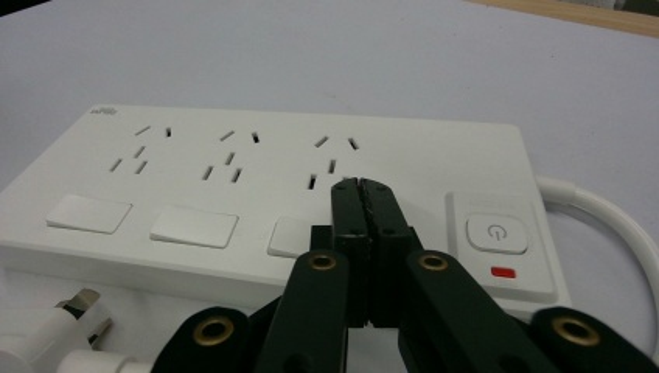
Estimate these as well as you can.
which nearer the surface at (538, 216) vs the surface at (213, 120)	The surface at (538, 216).
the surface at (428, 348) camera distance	6.7 centimetres.
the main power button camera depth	10.7 centimetres.
